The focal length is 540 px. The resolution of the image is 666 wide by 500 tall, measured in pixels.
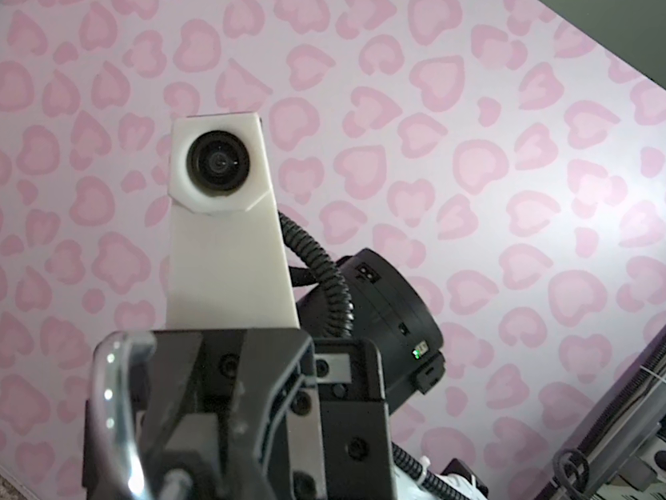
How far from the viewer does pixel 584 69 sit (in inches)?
31.99

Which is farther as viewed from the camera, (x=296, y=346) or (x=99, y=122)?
(x=99, y=122)

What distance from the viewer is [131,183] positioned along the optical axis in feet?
2.425

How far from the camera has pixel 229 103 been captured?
74.1 cm

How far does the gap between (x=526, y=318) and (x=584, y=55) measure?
33.8 cm

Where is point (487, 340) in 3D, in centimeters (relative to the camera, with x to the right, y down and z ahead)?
(19.6, 11.0, 85.4)

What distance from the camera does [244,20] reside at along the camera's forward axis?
28.48 inches

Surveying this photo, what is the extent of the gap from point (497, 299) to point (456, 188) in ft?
0.502

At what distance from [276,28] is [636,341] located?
0.618 m

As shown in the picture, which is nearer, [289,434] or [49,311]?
[289,434]

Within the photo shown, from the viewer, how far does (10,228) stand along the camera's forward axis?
0.720m

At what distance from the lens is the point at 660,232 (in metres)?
0.856

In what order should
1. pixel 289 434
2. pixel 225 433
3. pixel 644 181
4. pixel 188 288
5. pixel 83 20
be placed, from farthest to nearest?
pixel 644 181
pixel 83 20
pixel 188 288
pixel 289 434
pixel 225 433

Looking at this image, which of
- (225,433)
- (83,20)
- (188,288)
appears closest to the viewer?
(225,433)

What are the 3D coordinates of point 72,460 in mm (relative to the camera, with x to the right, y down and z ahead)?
(-399, 306, 794)

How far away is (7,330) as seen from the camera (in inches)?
29.39

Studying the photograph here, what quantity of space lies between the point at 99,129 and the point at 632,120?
0.720 metres

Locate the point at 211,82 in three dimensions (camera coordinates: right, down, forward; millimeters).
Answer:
(-171, -221, 731)

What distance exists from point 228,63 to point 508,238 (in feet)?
1.463

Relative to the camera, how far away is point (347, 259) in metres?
0.290

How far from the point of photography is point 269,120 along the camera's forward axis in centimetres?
75.5

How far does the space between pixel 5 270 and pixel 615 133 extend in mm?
873

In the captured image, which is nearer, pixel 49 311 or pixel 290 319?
pixel 290 319
